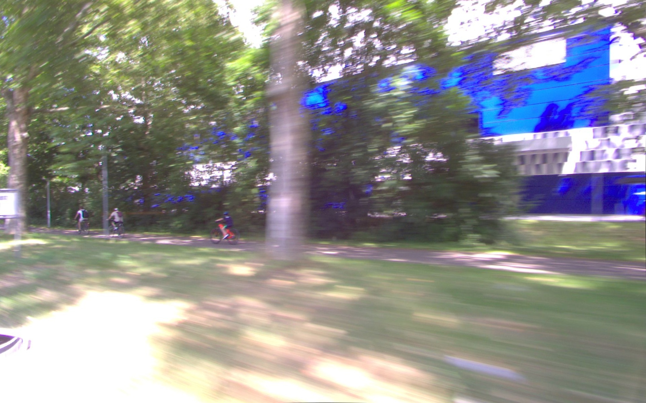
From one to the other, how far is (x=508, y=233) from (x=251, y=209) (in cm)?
1422

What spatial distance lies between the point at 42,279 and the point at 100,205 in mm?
26738

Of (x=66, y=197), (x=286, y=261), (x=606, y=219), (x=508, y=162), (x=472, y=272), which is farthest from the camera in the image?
(x=66, y=197)

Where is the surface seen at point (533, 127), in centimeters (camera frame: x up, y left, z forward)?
(604, -1644, 2582)

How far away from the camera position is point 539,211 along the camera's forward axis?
25653mm

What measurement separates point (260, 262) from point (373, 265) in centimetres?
342

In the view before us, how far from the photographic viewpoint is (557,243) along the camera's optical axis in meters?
16.8

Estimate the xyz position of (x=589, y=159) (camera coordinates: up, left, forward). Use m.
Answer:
(3.35, -19.30, 23.98)

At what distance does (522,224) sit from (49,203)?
41.7 m

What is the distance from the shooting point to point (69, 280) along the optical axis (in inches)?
230

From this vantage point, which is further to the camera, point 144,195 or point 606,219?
point 144,195

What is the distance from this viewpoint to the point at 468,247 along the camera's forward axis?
1356 cm

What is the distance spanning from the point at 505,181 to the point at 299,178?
11418mm

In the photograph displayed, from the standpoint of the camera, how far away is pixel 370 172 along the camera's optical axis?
14.0 meters

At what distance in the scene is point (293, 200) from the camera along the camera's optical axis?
636cm

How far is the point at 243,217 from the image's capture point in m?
20.2

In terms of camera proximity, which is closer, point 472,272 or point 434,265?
point 472,272

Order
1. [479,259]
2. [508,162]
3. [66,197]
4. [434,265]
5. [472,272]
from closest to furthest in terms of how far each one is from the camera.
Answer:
[472,272] < [434,265] < [479,259] < [508,162] < [66,197]

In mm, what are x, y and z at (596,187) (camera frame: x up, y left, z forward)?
(1366, -19678, 23839)

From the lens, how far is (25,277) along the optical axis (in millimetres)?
6297

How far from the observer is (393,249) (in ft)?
43.6

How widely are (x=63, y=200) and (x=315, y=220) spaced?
31281mm
